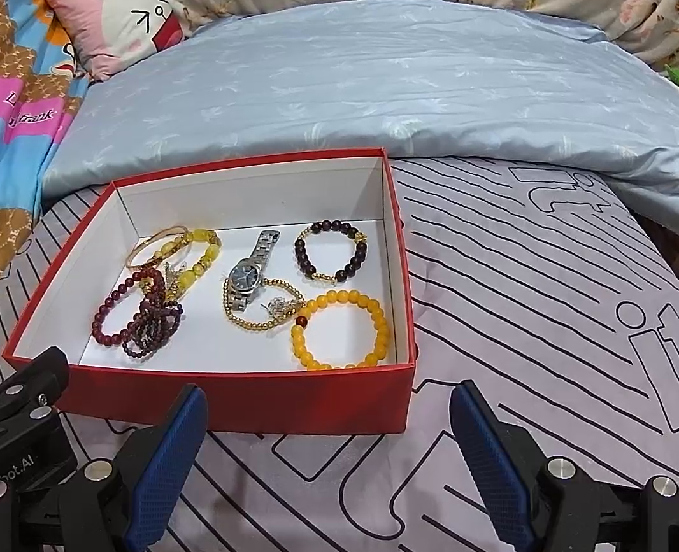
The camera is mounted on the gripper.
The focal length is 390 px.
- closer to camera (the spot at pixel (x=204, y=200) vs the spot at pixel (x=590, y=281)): the spot at pixel (x=590, y=281)
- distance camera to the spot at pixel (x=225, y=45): 736 millimeters
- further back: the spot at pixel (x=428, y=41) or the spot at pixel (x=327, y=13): the spot at pixel (x=327, y=13)
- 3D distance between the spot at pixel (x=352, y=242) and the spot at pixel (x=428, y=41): 575 millimeters
